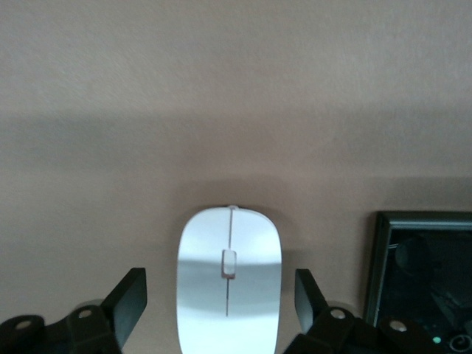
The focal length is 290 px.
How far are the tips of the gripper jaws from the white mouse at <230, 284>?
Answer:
1.6 centimeters.
